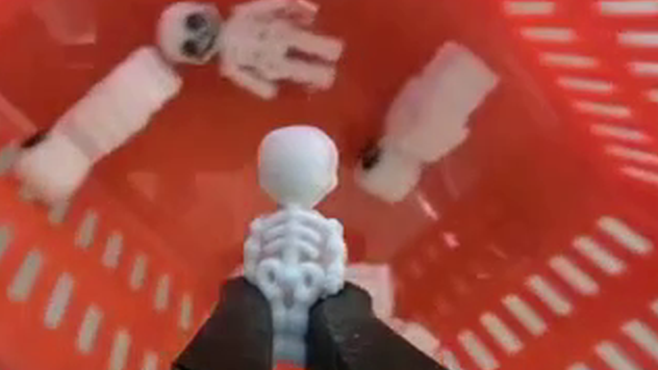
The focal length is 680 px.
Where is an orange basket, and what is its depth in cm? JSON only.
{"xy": [634, 252], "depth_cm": 14.8}
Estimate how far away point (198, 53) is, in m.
0.129
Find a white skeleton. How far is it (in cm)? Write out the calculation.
Location: (296, 240)
Opposite edges: (294, 127), (294, 360)
Apparent size = 360 - 127 = 233 px
Actual size ≈ 3.7 cm
Depth = focal length * actual size / apparent size = 680 * 3.7 / 233 = 10.8 cm
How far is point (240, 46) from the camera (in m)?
0.130
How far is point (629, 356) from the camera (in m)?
0.136
